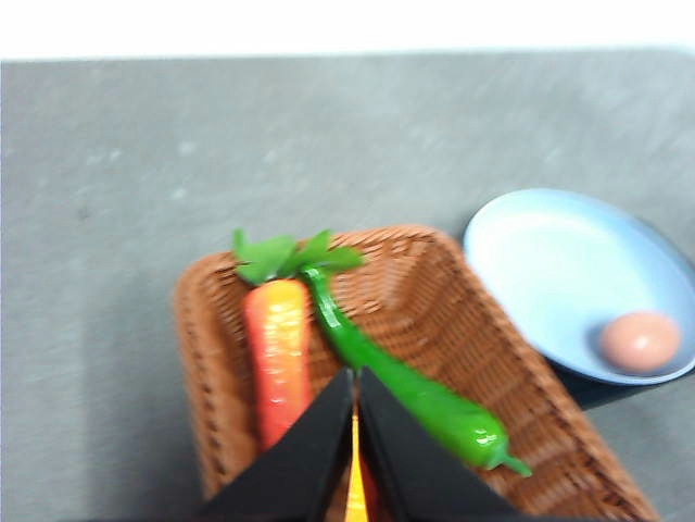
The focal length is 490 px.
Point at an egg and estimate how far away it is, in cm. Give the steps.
Location: (641, 342)
Opposite edges: (631, 313), (650, 370)
Size in the image = sqrt((650 - 631)^2 + (370 - 313)^2) = 60 px
Physical size ≈ 4.5 cm
Depth = focal length * physical size / size in the image = 490 * 4.5 / 60 = 36.8 cm
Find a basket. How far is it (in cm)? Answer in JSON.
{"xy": [416, 296], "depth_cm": 37.6}
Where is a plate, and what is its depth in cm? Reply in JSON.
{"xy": [568, 263], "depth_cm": 46.4}
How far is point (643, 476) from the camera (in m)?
0.33
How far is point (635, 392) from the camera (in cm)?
37.6
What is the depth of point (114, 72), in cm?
59.1
